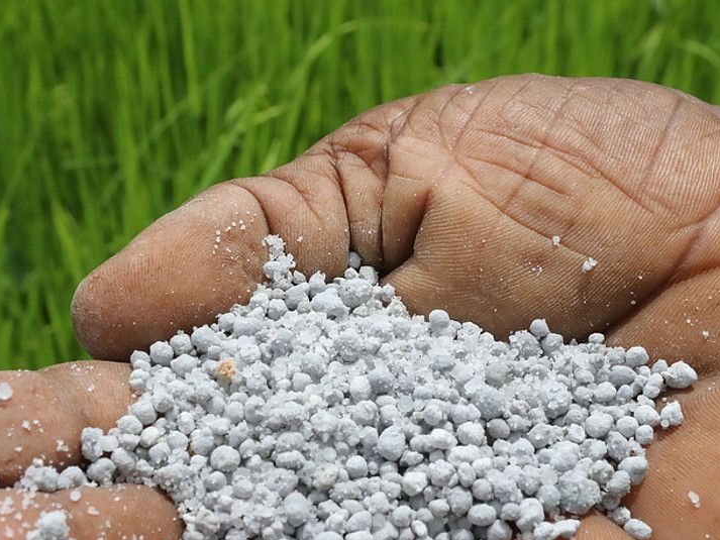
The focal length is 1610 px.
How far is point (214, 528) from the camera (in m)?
0.213
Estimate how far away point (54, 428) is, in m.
0.215
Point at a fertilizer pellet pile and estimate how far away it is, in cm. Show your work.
Location: (376, 433)
Edge pixels: (25, 478), (681, 417)
Size in the image = sqrt((681 - 25)**2 + (478 - 417)**2) = 659 px
True size ~ 9.0 cm
Depth = focal length * true size / size in the image = 1610 * 9.0 / 659 = 22.0 cm
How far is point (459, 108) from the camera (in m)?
0.253
